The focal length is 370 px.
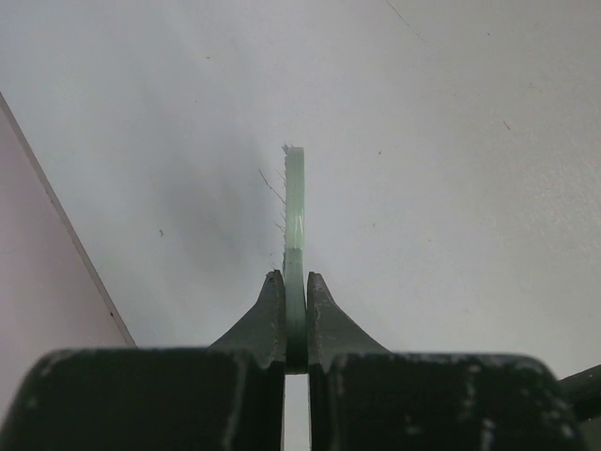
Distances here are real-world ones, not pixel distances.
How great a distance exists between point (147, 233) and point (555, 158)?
43.0 cm

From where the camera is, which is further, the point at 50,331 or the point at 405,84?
the point at 50,331

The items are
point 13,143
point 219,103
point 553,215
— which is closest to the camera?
point 553,215

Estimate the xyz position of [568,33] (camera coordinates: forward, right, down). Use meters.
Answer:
(0.321, 0.234, -0.172)

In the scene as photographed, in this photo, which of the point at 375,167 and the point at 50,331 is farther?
the point at 50,331

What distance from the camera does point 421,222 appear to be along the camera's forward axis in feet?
1.19

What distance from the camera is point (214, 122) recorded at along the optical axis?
398 millimetres

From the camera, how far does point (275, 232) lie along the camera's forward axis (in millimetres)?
395

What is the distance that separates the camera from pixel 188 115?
1.324 feet

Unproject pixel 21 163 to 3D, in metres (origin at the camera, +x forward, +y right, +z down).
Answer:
(0.482, -0.376, -0.086)

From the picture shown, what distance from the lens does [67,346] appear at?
0.43 metres

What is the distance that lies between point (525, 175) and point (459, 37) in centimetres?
14.3

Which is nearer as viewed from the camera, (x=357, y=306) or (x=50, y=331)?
(x=357, y=306)

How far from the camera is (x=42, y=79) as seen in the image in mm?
439

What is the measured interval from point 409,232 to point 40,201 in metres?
0.47

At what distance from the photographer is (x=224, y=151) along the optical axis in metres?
0.40

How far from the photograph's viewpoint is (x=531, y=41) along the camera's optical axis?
1.075 feet

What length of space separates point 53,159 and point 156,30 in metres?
0.20

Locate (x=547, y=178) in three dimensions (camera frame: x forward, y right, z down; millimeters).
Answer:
(335, 225, -47)

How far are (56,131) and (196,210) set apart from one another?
0.21 meters

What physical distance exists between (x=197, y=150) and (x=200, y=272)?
0.451 feet

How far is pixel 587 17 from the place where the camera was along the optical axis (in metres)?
0.32

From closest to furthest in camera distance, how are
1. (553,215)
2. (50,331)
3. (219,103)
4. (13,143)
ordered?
(553,215)
(219,103)
(50,331)
(13,143)
